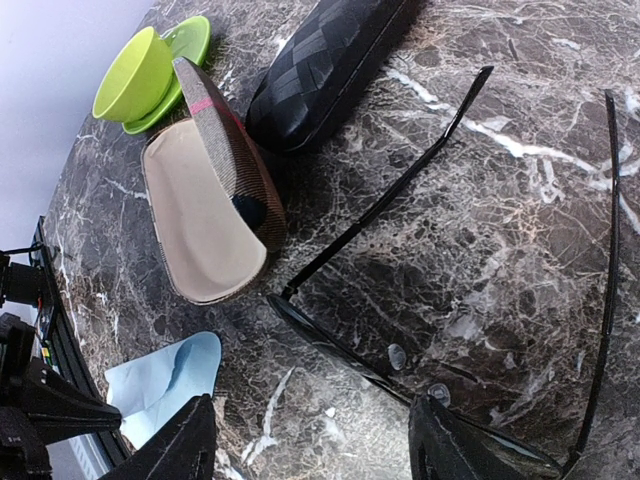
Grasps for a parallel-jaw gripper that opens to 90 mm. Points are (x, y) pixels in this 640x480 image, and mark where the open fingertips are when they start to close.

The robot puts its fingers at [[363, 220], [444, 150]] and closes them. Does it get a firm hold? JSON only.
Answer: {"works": false, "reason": "too_narrow"}

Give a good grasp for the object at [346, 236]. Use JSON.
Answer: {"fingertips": [[397, 158], [435, 189]]}

